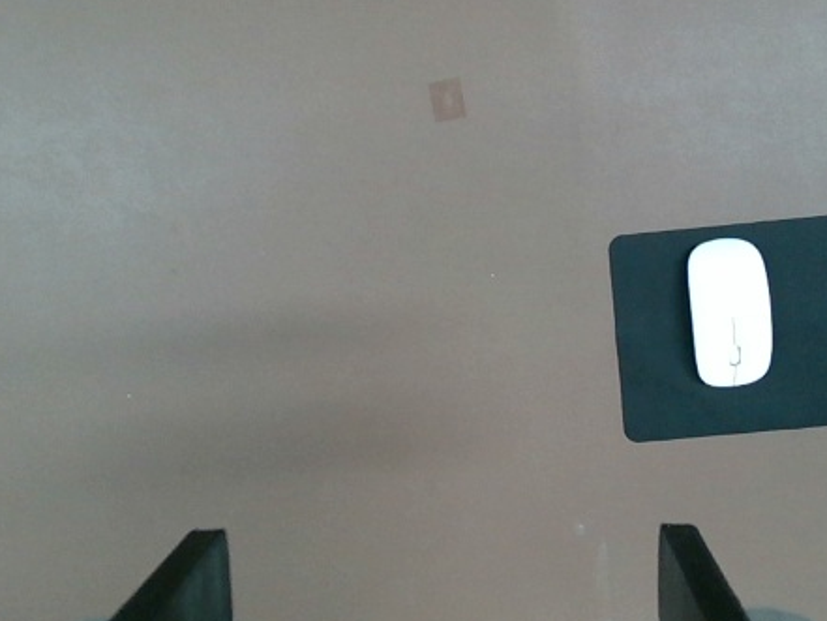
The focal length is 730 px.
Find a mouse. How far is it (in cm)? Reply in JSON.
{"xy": [726, 271], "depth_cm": 53.9}
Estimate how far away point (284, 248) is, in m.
0.563
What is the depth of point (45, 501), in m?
0.594
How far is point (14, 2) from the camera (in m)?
0.551
